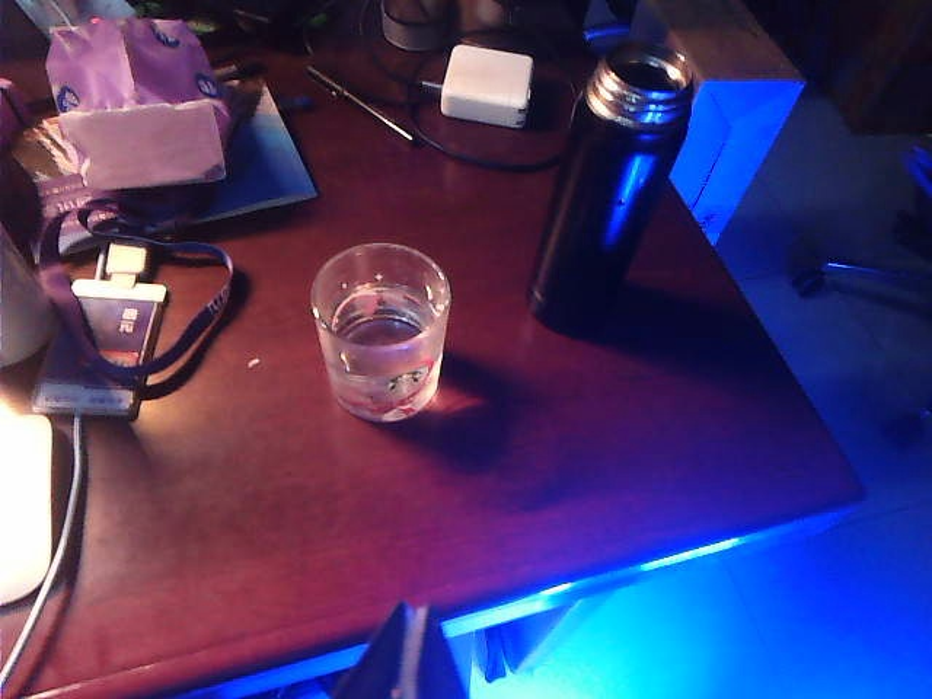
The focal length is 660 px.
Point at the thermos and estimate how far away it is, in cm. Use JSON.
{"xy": [606, 190], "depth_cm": 37.8}
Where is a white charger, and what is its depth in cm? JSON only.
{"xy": [484, 83], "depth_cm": 59.9}
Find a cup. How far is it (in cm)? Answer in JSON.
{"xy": [380, 334], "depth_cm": 43.1}
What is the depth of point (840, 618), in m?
1.193
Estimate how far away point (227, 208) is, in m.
0.510
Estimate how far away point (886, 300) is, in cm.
164.1
